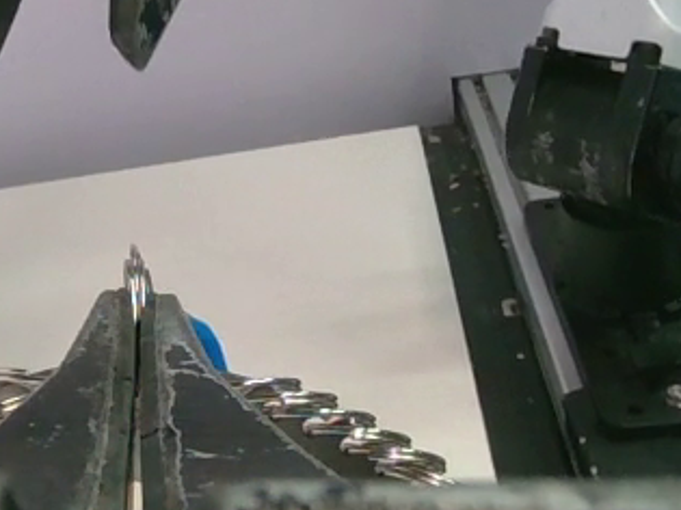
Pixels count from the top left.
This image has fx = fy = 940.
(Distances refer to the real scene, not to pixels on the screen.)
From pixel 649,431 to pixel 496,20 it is 0.418m.
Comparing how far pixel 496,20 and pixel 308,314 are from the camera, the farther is pixel 496,20.
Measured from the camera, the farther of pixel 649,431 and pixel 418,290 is pixel 418,290.
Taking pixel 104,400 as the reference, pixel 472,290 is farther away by 0.482m.
